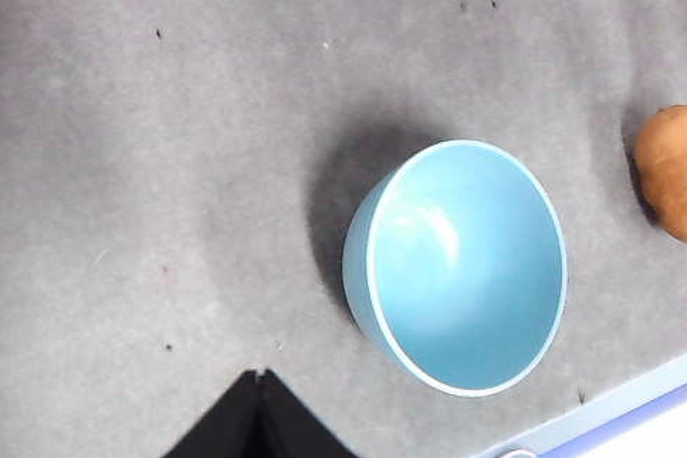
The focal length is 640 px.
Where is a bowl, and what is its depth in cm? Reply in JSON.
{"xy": [453, 260], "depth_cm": 36.8}
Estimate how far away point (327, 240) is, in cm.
34.0
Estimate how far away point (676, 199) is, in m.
0.416
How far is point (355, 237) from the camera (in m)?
0.300
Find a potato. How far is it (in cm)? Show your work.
Position in the image: (667, 146)
Opposite edges: (667, 108), (667, 228)
Span in the image = 228 − 108 = 120 px
Physical span ≈ 7.9 cm
Depth = focal length × physical span / span in the image = 640 × 7.9 / 120 = 42.1 cm
